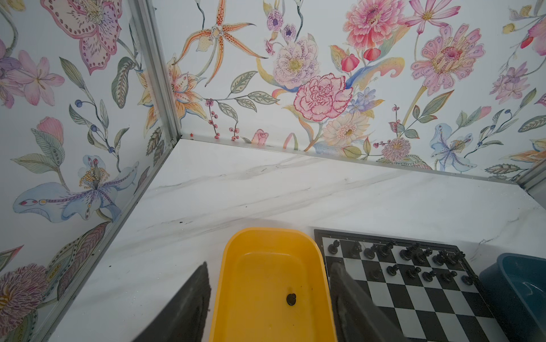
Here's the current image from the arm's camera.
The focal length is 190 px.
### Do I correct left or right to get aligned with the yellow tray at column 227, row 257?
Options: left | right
left

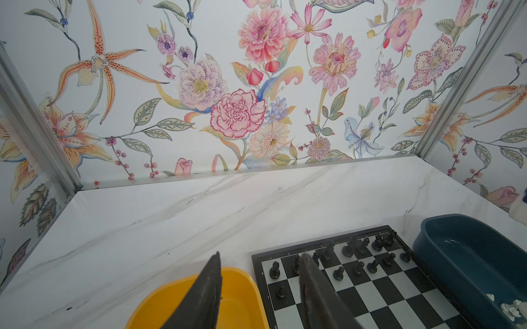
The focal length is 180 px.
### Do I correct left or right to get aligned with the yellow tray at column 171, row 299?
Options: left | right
left

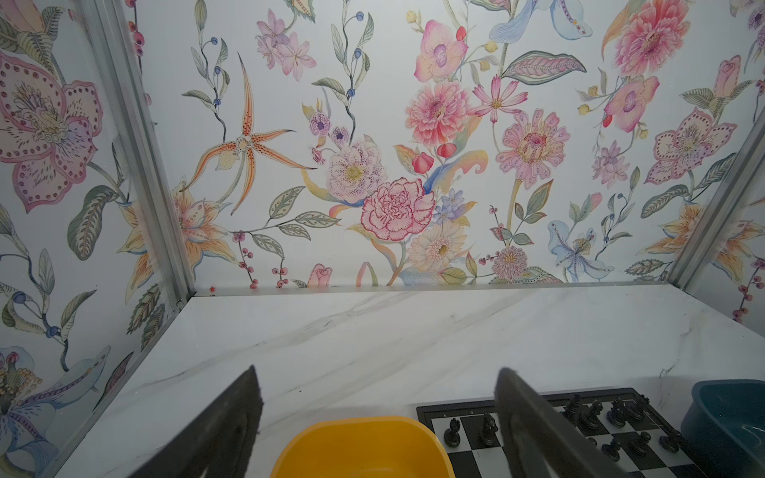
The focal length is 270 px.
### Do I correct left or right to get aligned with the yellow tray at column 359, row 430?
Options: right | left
left

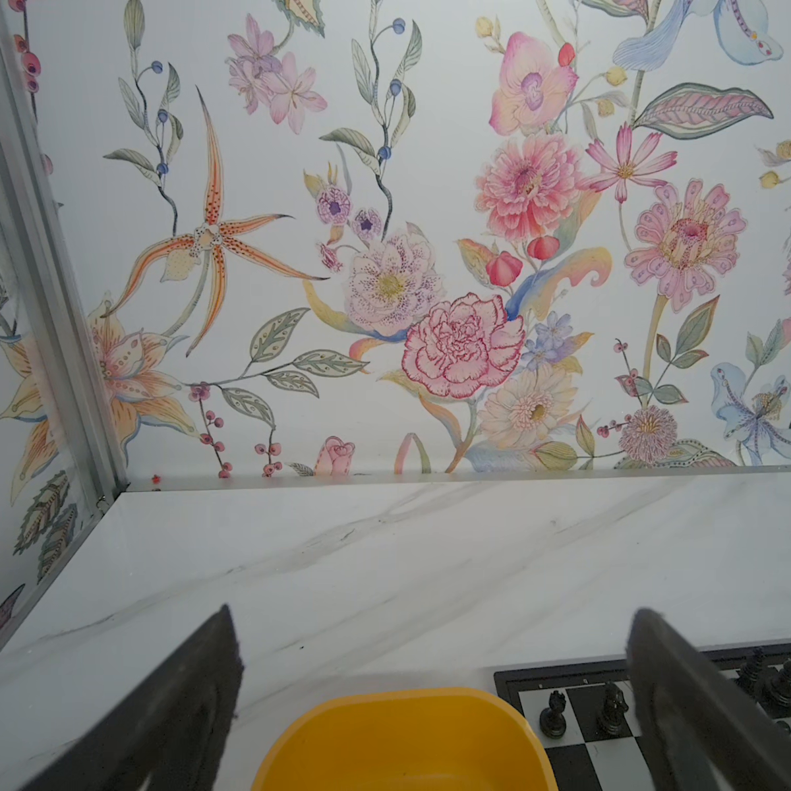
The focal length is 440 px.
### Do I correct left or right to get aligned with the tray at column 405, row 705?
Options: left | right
left

